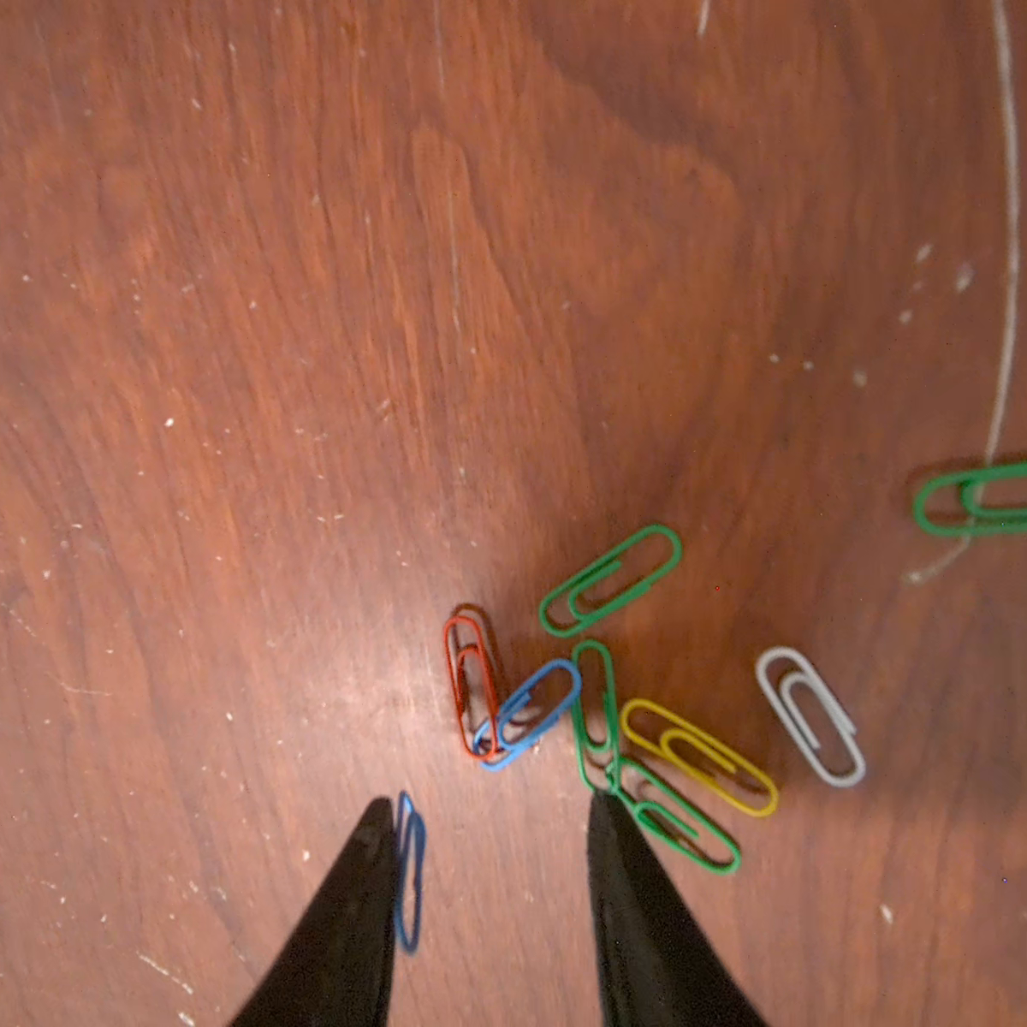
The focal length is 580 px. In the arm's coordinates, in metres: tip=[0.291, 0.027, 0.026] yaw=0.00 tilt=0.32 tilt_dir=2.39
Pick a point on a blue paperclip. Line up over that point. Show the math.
Blue paperclip: at (513, 703)
Spot straight below the gripper: (526, 757)
Offset right in the image ~ -0.002 m
Offset up in the image ~ 0.011 m
Image right, in the arm's axes = (cos(yaw), sin(yaw)) = (cos(0.00), sin(0.00)) = (1.000, 0.000)
Image up, in the arm's axes = (-sin(yaw), cos(yaw)) = (0.000, 1.000)
Move = offset right * image right + offset up * image up = -0.002 * (1.000, 0.000) + 0.011 * (0.000, 1.000) = (-0.002, 0.011) m
Target = tip + move = (0.291, 0.027) + (-0.002, 0.011) = (0.289, 0.038) m
Length of the move = sqrt((-0.002)**2 + 0.011**2) = 0.011 m
Lined up already (within 0.02 m)? 0.011 < 0.02, so yes
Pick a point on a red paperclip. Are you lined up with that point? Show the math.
Red paperclip: at (456, 650)
Spot straight below the gripper: (526, 757)
Offset right in the image ~ -0.014 m
Offset up in the image ~ 0.019 m
Image right, in the arm's axes = (cos(yaw), sin(yaw)) = (cos(0.00), sin(0.00)) = (1.000, 0.000)
Image up, in the arm's axes = (-sin(yaw), cos(yaw)) = (0.000, 1.000)
Move = offset right * image right + offset up * image up = -0.014 * (1.000, 0.000) + 0.019 * (0.000, 1.000) = (-0.014, 0.019) m
Target = tip + move = (0.291, 0.027) + (-0.014, 0.019) = (0.277, 0.046) m
Length of the move = sqrt((-0.014)**2 + 0.019**2) = 0.024 m
Lined up (within 0.02 m)? 0.024 >= 0.02, so no
